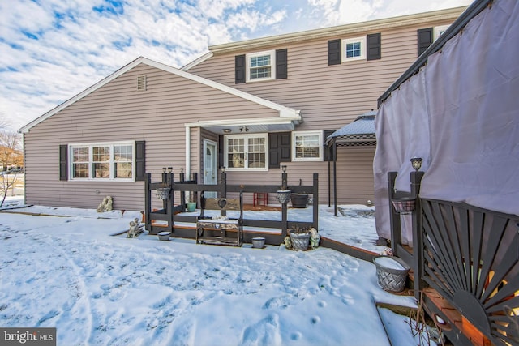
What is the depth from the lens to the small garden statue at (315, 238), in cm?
384.0
